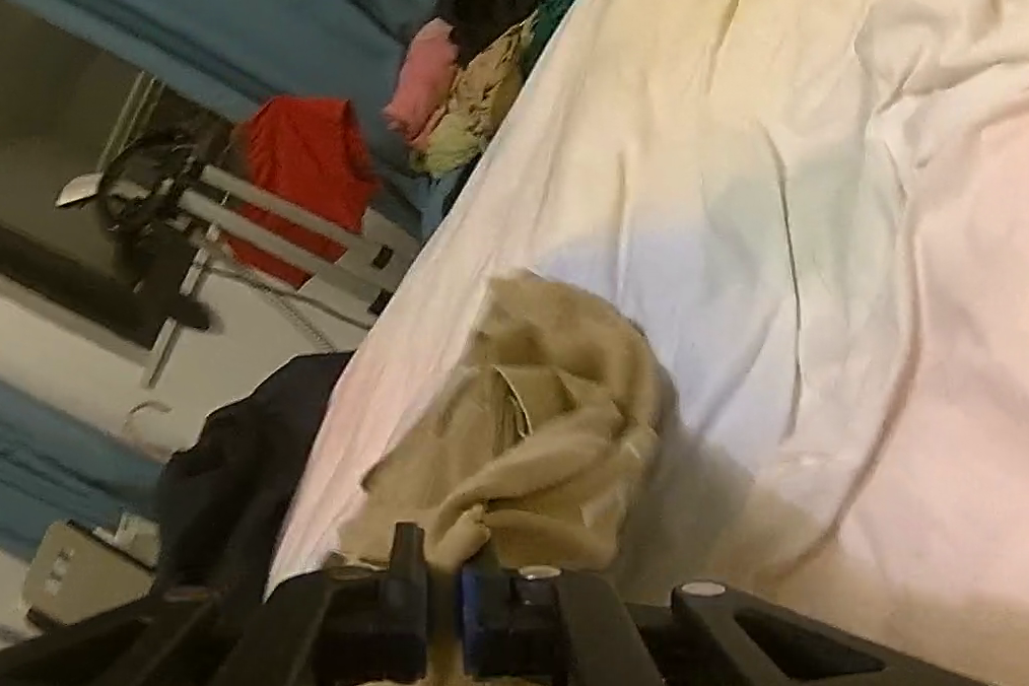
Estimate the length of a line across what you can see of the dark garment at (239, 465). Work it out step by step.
True size ≈ 11.6 cm
Opposite edges: (191, 447), (296, 486)
Apparent size = √((296 − 191)² + (486 − 447)²) = 112 px
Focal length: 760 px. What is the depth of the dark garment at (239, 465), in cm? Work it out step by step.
Depth = focal length × true size ÷ apparent size = 760 × 11.6 ÷ 112 = 78.7 cm
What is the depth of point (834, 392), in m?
0.253
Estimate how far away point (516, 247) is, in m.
0.569
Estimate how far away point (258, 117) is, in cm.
129.9
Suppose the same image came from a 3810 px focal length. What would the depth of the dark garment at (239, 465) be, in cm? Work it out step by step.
Depth = focal length × true size ÷ apparent size = 3810 × 11.6 ÷ 112 = 394.6 cm
